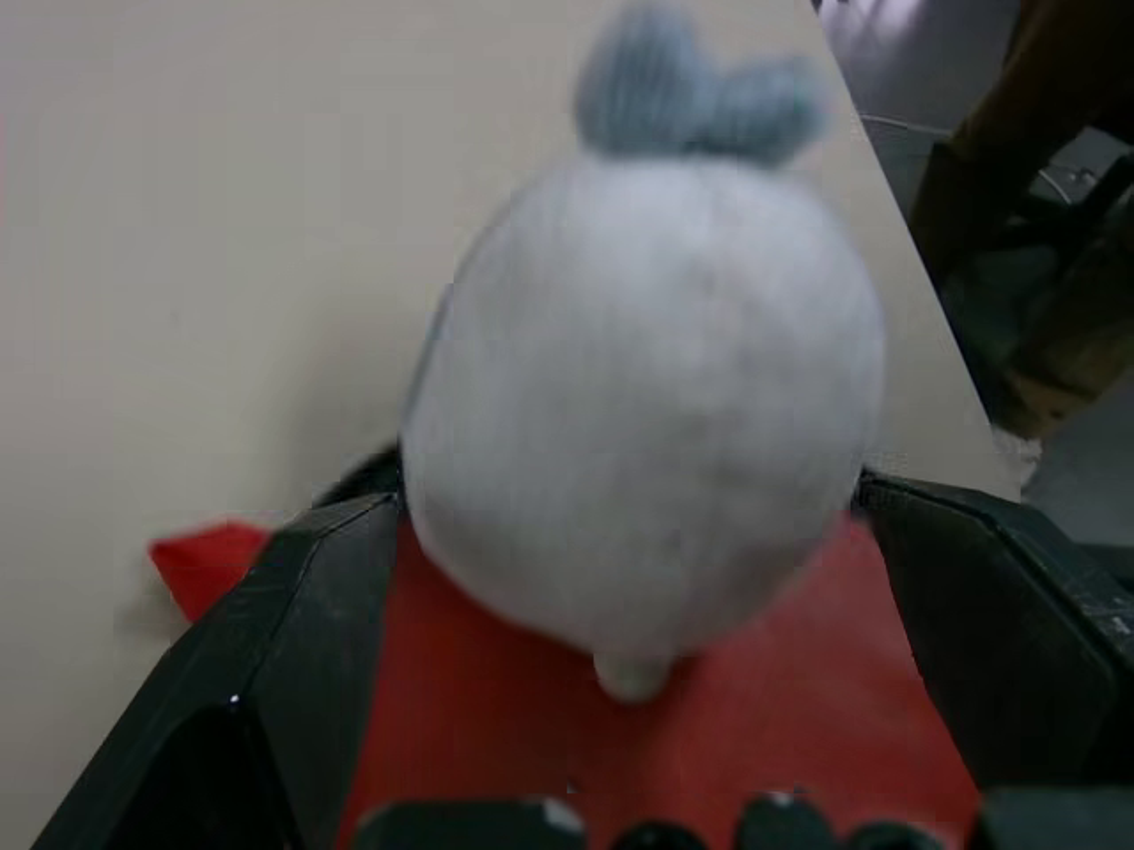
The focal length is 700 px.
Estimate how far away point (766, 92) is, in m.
0.082
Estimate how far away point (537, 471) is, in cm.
8.9
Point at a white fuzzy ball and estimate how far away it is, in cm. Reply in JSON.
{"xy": [645, 408], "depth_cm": 8.5}
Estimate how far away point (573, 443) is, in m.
0.087
